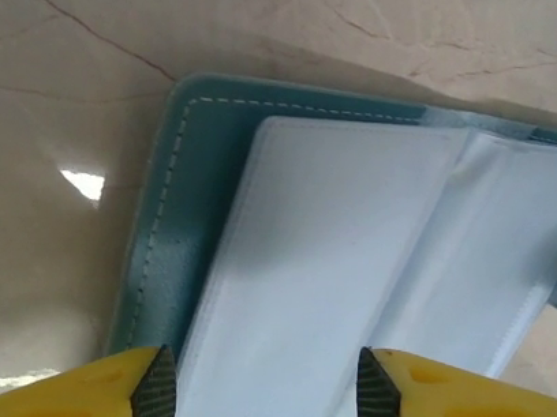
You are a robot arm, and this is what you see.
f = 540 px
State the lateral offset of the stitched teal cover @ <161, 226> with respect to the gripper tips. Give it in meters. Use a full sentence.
The left-right offset of the stitched teal cover @ <161, 226> with respect to the end effector is 0.017 m left.
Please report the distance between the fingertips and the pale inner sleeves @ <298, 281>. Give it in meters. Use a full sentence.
Measured from the fingertips, the pale inner sleeves @ <298, 281> is 0.021 m away.
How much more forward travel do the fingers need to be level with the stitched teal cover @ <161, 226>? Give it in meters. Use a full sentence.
Projected onto the approach axis, the distance from the fingertips to the stitched teal cover @ <161, 226> comes to 0.007 m.
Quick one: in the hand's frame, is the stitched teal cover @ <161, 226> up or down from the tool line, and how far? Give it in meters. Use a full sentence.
The TCP, moving up or down in gripper coordinates to center on the stitched teal cover @ <161, 226>, needs to go 0.026 m up.
